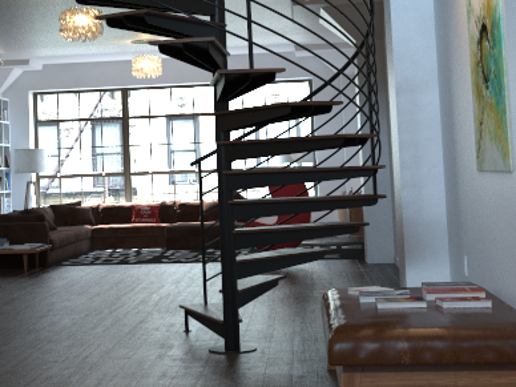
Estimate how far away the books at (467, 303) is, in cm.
548.3
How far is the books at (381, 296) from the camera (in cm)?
581.9
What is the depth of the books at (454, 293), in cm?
581.0
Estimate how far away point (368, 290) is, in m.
6.12
